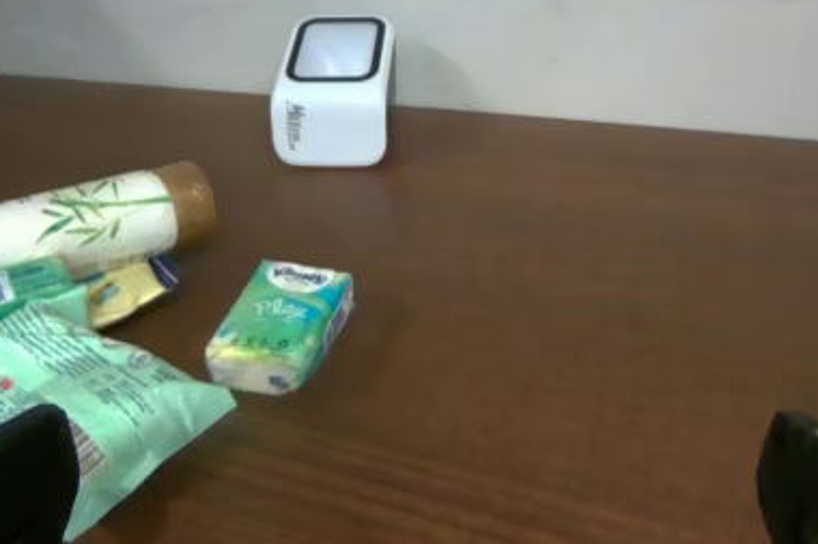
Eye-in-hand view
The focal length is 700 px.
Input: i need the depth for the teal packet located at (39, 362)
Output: 11.9 inches.
